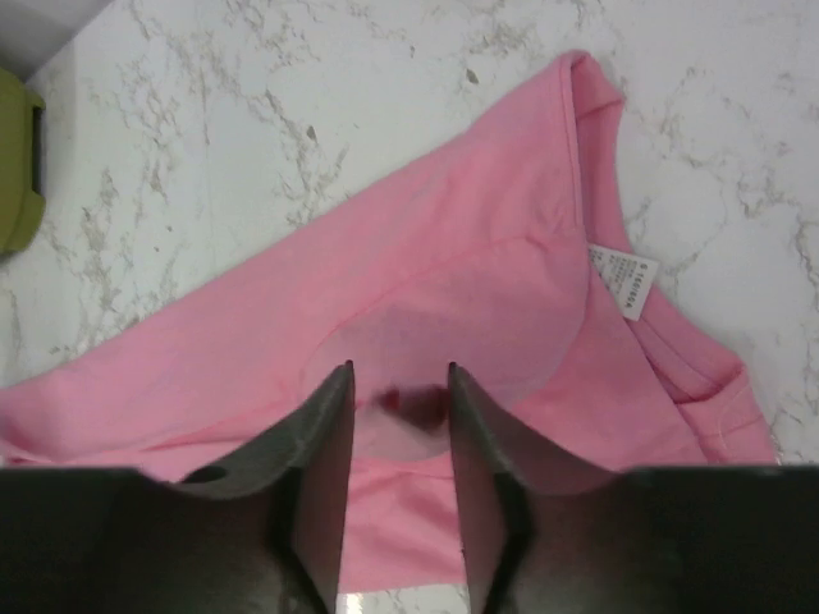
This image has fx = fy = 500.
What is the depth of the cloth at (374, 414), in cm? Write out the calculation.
True span ≈ 24.3 cm
Edge pixels: (292, 235), (450, 580)
Apparent span = √((450 - 292)² + (580 - 235)²) = 379 px
Depth = focal length · true span / apparent span = 500 · 24.3 / 379 = 32.1 cm
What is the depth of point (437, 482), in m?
0.277
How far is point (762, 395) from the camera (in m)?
0.211
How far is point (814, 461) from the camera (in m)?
0.199
